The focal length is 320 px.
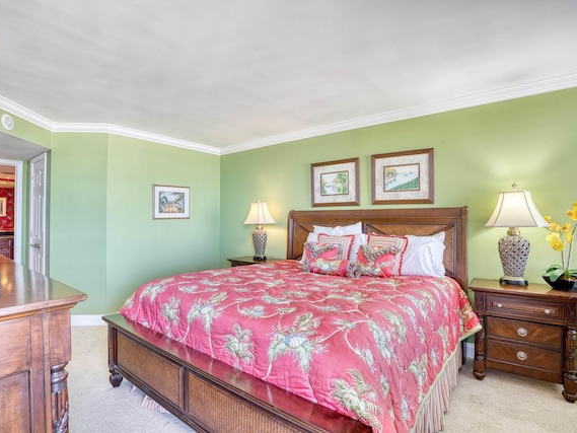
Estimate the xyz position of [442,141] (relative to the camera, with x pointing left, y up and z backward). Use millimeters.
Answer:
(-1624, 792, -3392)

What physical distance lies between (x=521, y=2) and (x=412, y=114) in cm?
170

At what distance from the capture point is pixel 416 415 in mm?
1584

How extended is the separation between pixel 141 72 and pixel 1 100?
179 cm

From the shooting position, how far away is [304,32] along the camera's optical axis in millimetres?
2118

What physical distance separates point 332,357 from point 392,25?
6.59 feet

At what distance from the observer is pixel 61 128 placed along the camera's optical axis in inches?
160

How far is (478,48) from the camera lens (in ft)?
7.61

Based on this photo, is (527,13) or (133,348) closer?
(527,13)

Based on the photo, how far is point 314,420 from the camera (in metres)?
1.31

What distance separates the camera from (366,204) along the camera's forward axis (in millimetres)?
3904

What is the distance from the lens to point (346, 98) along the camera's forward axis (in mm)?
3282

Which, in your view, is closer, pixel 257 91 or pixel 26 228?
pixel 257 91

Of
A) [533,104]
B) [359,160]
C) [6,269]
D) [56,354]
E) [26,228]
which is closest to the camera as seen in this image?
[56,354]

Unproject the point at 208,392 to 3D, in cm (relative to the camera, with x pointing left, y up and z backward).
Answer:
(44, -98, -176)

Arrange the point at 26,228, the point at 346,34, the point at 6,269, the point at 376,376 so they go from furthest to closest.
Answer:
the point at 26,228, the point at 346,34, the point at 6,269, the point at 376,376

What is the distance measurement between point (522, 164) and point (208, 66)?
2.93m

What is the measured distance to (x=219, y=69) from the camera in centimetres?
262

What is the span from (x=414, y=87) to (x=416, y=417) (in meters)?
2.68

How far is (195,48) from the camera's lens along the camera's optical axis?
229 cm

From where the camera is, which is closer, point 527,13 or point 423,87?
point 527,13

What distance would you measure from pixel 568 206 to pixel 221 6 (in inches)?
124

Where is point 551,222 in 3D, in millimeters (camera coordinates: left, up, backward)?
(-2288, -52, -2814)
